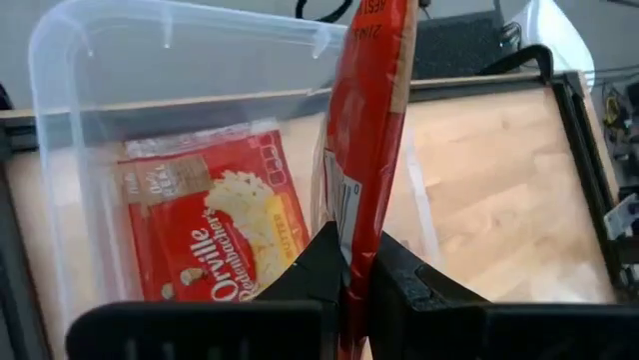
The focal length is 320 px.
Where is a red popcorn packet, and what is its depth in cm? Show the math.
Position in the image: (221, 234)
Opposite edges: (132, 230), (296, 200)
Span in pixels = √((296 − 132)² + (230 − 200)²) = 167 px
Real span ≈ 11.5 cm
Depth = focal length × real span ÷ span in pixels = 320 × 11.5 ÷ 167 = 22.0 cm
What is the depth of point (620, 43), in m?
3.280
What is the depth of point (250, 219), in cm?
23.7
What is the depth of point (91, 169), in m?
0.236
